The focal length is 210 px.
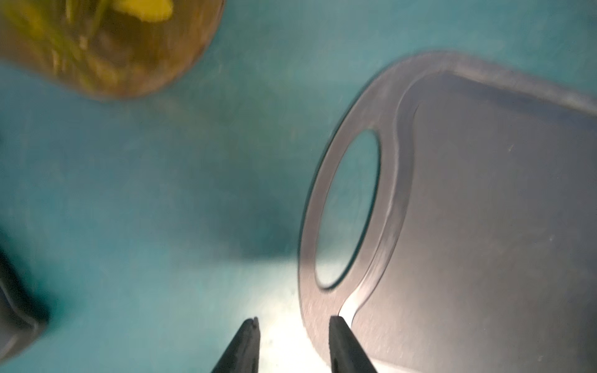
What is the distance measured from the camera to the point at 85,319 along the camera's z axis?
5.57 inches

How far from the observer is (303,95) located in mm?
129

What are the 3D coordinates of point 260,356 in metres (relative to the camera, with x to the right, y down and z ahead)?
(-0.024, 0.101, 0.141)

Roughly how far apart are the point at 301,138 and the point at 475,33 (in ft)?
0.39

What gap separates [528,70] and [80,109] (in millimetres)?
277

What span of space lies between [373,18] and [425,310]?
17.5 centimetres

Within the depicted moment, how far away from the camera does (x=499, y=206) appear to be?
0.13 meters

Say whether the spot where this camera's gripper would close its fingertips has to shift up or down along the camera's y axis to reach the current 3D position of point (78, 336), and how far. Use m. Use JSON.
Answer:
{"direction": "down", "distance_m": 0.039}

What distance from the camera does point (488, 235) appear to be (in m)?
0.13

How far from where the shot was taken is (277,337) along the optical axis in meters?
0.14

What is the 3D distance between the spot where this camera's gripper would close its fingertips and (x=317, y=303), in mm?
47

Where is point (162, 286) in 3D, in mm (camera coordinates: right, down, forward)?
(-88, 55, 139)

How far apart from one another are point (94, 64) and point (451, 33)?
213mm

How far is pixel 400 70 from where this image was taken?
0.417 feet

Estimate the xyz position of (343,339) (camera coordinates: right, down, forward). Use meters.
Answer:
(0.018, 0.048, 0.076)

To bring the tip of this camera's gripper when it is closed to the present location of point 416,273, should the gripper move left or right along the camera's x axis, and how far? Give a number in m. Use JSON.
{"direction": "right", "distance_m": 0.078}

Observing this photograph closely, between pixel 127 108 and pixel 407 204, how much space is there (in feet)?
0.61

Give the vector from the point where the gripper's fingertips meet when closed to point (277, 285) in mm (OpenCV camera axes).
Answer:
(-12, 4, 42)

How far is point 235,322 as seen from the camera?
0.457 ft

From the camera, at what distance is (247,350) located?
0.07 metres

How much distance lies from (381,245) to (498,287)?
0.264 ft

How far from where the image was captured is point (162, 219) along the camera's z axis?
0.14 meters
